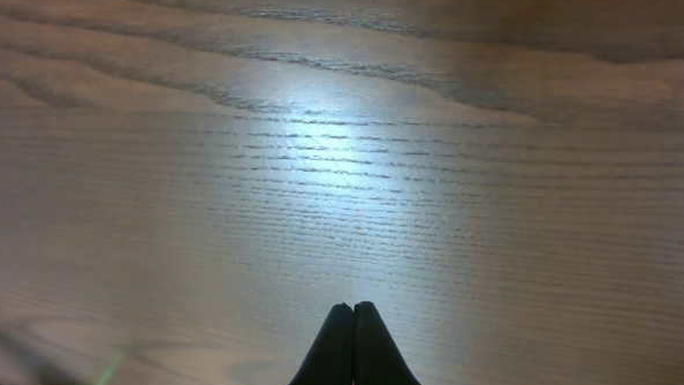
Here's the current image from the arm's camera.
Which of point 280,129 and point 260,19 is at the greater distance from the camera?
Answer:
point 280,129
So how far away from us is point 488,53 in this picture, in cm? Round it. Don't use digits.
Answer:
eleven centimetres
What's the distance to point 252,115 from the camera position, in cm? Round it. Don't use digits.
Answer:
fifteen centimetres
